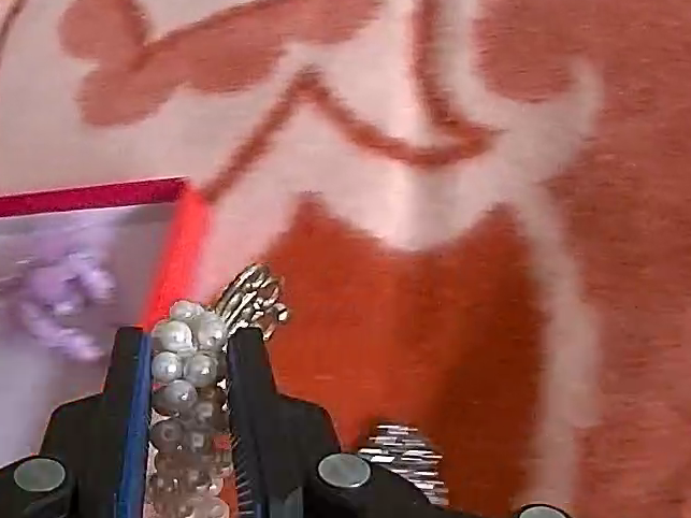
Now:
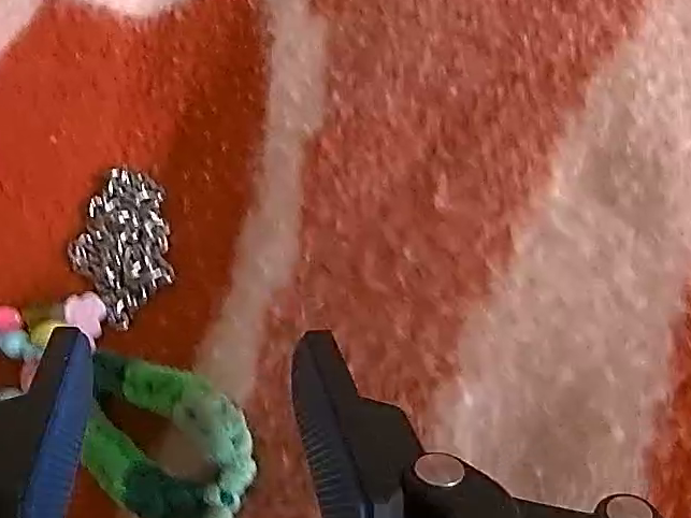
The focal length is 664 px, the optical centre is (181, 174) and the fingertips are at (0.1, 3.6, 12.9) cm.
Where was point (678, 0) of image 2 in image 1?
out of view
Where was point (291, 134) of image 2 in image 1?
[568, 427]
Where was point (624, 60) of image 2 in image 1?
out of view
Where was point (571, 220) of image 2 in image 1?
out of view
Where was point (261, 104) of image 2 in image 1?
[536, 386]
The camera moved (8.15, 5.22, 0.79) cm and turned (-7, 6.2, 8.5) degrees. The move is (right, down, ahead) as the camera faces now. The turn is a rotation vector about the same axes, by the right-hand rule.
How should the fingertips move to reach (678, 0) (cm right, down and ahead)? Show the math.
In image 1: out of view, so can't triangulate
Depth ≈ 13.2 cm
Right of the camera ≈ 12.9 cm
Down from the camera ≈ -4.5 cm
From the fingertips = (right, down, depth) - fingertips = (12.9, -4.5, 13.2) - (0.1, 3.6, 12.9) = (12.8, -8.1, 0.3) cm
Is that point where the fingertips would close? no
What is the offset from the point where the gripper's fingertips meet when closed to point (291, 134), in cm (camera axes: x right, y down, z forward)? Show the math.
In image 1: (568, 427)
Lens distortion: too large to triangulate
Depth ≈ 18.9 cm
Right of the camera = (x - centre x) × depth / focal length = (291 - 181) × 18.9 / 664 = 3.1 cm
Down from the camera = (y - centre y) × depth / focal length = (134 - 174) × 18.9 / 664 = -1.1 cm
From the fingertips = (right, down, depth) - fingertips = (3.1, -1.1, 18.9) - (0.1, 3.6, 12.9) = (3.0, -4.7, 6.0) cm
Is that point where the fingertips would close? no
